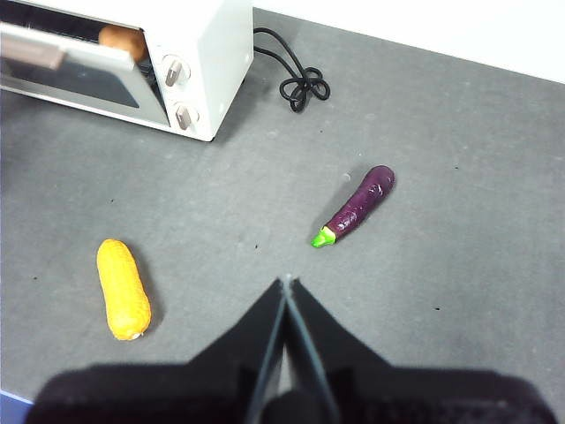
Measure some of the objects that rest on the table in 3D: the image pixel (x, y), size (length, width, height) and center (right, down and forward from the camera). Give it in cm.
purple eggplant: [379, 181]; [15.4, 3.9, 4.1]; [10.3, -0.1, 55.4] cm

